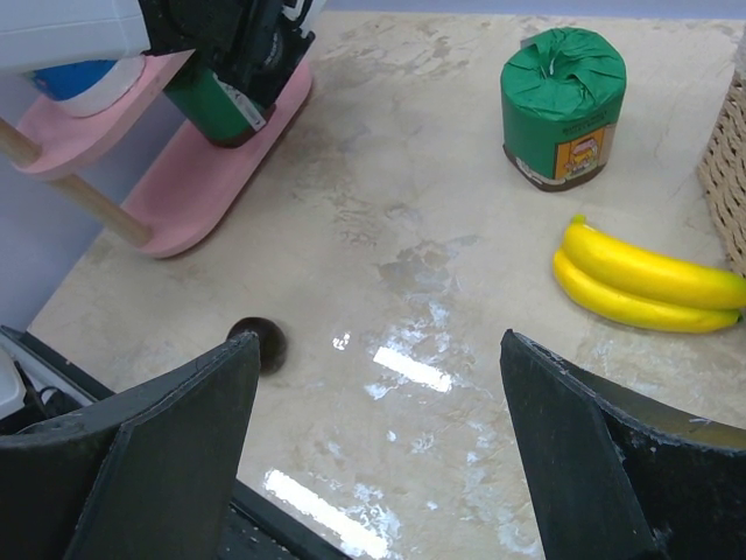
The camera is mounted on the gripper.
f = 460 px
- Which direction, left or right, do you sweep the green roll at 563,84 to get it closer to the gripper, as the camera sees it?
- Left
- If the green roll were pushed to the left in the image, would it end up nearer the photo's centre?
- Yes
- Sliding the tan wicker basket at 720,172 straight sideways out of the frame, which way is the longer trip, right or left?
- Left
